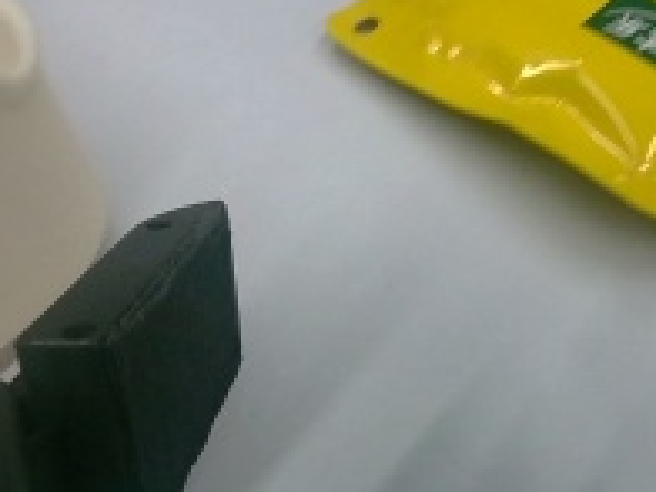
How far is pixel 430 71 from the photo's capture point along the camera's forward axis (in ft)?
0.574

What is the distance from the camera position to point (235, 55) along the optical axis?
0.661ft

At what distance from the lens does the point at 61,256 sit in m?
0.150

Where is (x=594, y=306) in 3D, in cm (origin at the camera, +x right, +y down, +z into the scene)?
(5.5, 1.2, 14.3)

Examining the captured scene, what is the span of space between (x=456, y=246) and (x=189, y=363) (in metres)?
0.080

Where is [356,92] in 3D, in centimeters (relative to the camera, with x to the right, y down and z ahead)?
(0.8, -3.9, 18.8)

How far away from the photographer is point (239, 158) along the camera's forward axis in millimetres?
179

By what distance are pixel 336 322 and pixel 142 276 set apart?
0.067m

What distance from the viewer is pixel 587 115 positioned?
0.501 ft

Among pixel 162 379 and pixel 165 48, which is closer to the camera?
pixel 162 379

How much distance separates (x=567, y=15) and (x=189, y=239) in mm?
115

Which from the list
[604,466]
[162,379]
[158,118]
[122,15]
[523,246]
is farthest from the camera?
[122,15]

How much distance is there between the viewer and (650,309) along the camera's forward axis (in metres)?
0.141

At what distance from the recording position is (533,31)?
0.167 meters

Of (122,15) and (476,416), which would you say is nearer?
(476,416)

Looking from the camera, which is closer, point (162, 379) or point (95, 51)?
point (162, 379)

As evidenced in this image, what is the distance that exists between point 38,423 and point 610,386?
10.0 centimetres

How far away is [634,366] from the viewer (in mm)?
134

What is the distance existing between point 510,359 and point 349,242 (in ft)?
0.144

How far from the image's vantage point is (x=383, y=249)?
15.8cm

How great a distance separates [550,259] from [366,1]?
9.1 cm

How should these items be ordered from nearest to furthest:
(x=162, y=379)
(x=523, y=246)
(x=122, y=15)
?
(x=162, y=379)
(x=523, y=246)
(x=122, y=15)

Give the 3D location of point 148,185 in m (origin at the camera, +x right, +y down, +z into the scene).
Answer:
(-0.041, -0.014, 0.178)
